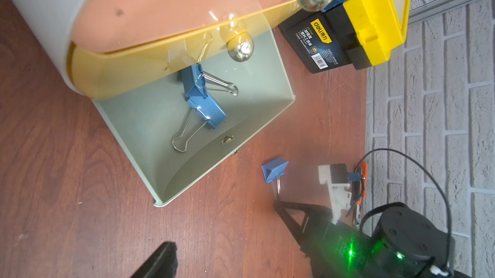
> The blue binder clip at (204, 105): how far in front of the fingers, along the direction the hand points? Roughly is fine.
Roughly 18 cm
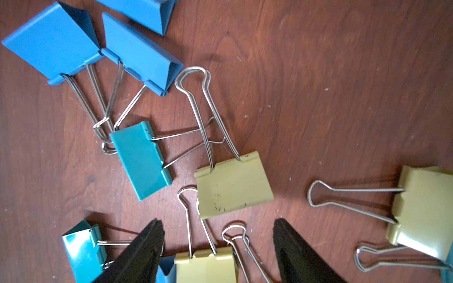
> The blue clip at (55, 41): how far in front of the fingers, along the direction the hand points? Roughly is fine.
Roughly 6 cm
